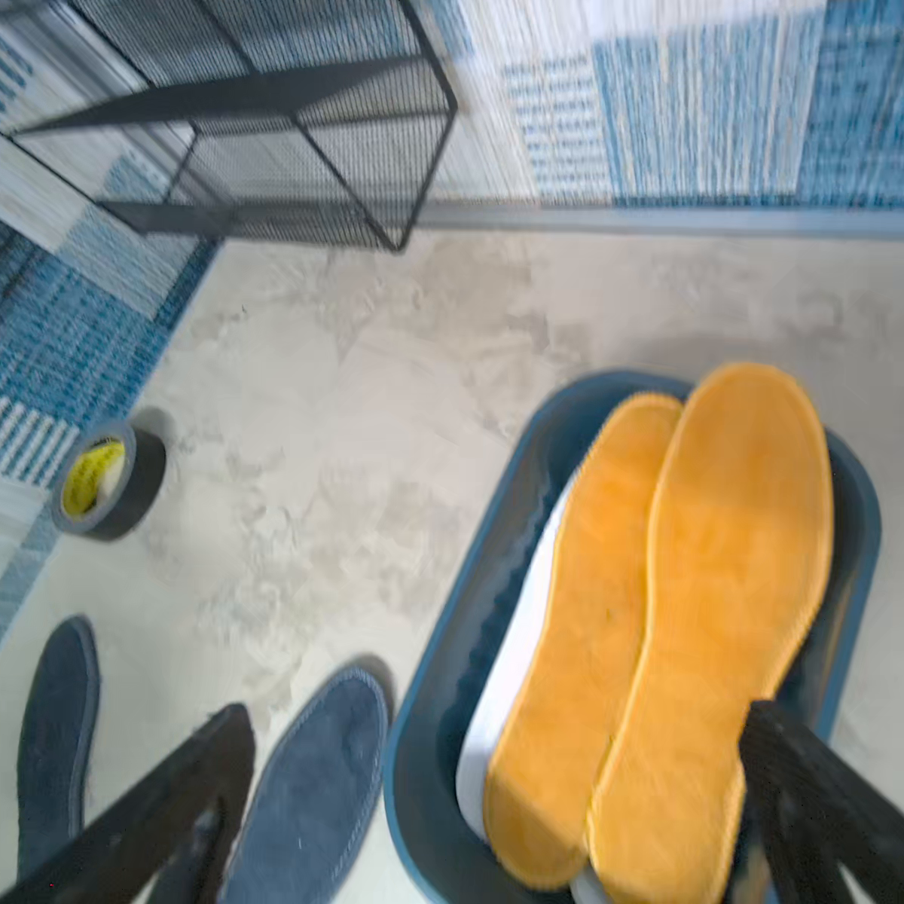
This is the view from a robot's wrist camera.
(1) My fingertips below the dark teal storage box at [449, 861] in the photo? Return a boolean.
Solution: false
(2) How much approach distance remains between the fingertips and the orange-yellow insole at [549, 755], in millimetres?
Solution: 105 millimetres
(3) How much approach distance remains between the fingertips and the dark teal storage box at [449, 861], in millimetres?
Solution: 68 millimetres
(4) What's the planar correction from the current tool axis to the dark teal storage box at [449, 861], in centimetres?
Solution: 2.4 centimetres to the left / 17.7 centimetres down
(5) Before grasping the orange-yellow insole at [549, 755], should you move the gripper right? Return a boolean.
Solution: true
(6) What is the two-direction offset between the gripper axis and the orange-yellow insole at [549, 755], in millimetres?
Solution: 25 millimetres to the right / 159 millimetres down
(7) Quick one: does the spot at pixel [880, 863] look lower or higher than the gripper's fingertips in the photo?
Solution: lower
